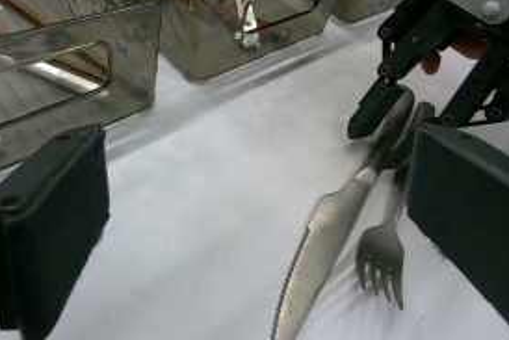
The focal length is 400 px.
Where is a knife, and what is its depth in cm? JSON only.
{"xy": [337, 209], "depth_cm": 22.3}
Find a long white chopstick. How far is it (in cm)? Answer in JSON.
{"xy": [54, 75], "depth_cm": 25.0}
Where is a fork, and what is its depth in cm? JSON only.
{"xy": [381, 249], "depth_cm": 20.9}
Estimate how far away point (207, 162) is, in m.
0.233
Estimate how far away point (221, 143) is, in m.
0.246
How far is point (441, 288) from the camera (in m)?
0.200
